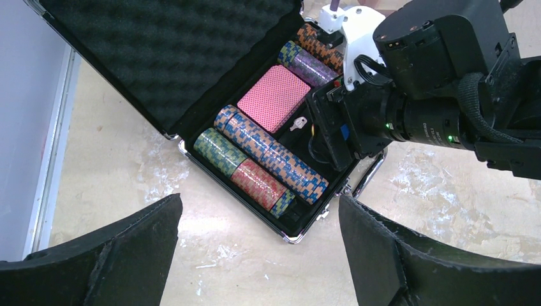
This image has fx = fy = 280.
1. How far ahead of the fingertips is the pink card deck seen at <274, 97>, measured along the gripper's pointing direction, in centimeters? Tell me briefly.
Around 25.6 cm to go.
2. what sideways move puts the gripper in line with the pink card deck seen at <274, 97>, in centimeters? Tell me briefly.
Best guess: 0.8 cm right.
